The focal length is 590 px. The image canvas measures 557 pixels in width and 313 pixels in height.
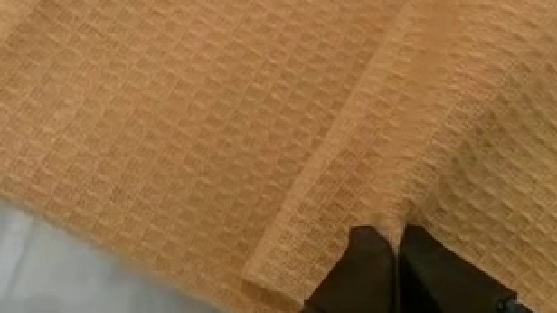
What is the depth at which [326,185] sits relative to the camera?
0.120m

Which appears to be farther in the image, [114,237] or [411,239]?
[114,237]

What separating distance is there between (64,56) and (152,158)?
0.028 meters

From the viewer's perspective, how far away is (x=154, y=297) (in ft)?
0.400

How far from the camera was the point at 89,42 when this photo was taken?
0.127 metres

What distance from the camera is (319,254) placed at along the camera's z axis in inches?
4.60

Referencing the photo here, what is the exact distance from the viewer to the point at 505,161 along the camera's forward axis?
111 millimetres

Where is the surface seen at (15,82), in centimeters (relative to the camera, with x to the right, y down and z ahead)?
(-5.2, -1.5, 12.2)

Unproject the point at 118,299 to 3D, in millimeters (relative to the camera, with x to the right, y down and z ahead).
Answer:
(-32, 29, 120)

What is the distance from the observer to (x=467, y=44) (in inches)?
4.45

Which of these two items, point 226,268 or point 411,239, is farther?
point 226,268

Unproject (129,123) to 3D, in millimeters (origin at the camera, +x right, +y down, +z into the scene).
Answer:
(-31, -7, 125)

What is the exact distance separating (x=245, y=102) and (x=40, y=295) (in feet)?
0.184

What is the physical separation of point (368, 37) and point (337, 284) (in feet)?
0.240

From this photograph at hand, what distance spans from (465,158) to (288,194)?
0.123 feet

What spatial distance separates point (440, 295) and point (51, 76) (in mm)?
91

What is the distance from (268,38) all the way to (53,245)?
0.204 ft

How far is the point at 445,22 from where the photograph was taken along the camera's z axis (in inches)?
4.74

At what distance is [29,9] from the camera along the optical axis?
0.409 ft

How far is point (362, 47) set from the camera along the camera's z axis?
0.440 ft
